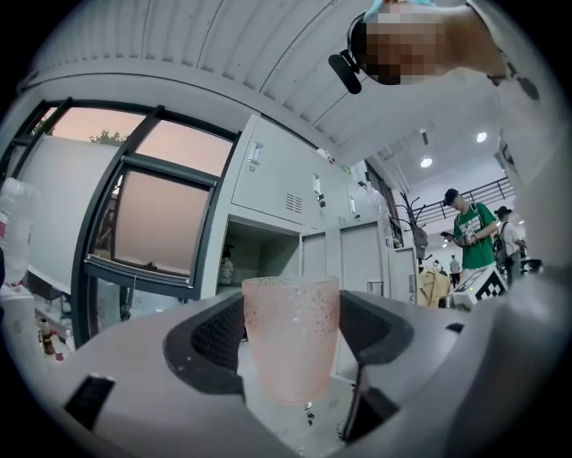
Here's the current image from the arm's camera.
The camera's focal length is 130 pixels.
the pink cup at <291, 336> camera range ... 6.7 cm
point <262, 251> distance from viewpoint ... 74.0 cm
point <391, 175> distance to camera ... 449.4 cm
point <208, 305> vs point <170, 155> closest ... point <208, 305>
